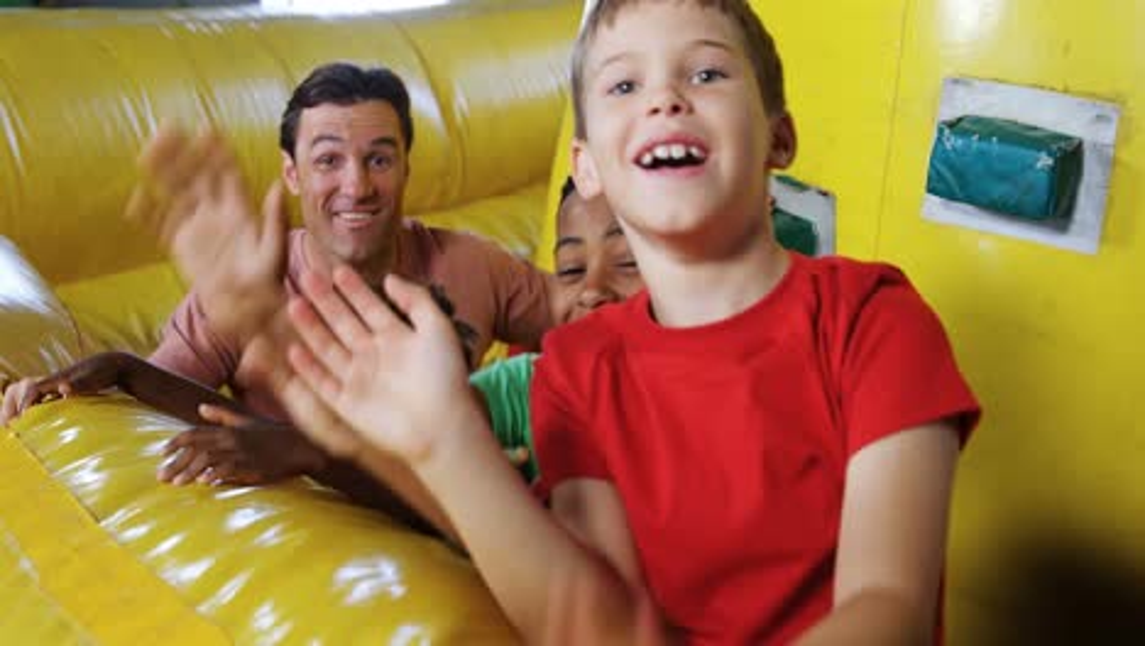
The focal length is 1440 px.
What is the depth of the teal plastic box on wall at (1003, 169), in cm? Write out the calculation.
Endpoints: (931, 148), (1078, 185)
Real size ≈ 12.6 cm
Size in pixels = √((1078 − 931)² + (185 − 148)²) = 152 px
Distance from the camera = focal length × real size ÷ size in pixels = 1440 × 12.6 ÷ 152 = 119.4 cm
